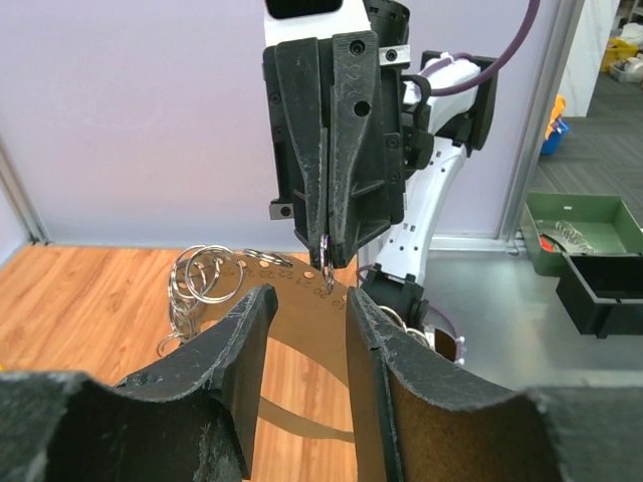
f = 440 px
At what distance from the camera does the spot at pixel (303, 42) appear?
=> around 0.215 m
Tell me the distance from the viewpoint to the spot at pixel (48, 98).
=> around 0.785 m
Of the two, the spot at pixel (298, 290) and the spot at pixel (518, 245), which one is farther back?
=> the spot at pixel (518, 245)
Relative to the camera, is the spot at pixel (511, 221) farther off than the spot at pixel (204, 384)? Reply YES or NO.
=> YES
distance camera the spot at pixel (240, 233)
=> around 0.934 m
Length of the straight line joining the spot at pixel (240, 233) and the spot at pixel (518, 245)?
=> around 0.569 m
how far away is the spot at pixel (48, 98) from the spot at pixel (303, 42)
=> around 0.773 m
